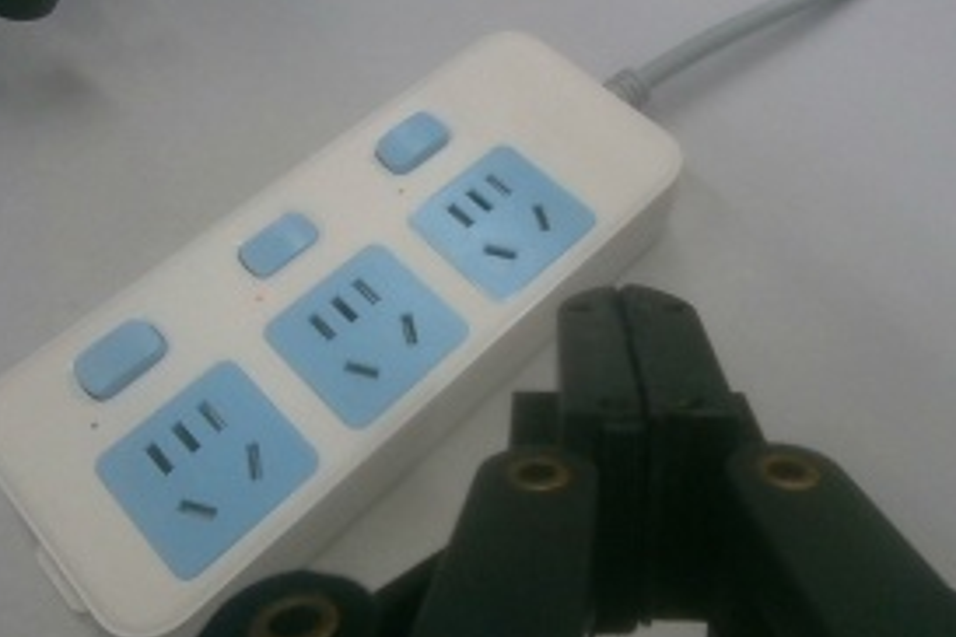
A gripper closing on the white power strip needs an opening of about 7.4 cm.
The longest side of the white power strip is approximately 16.6 cm.
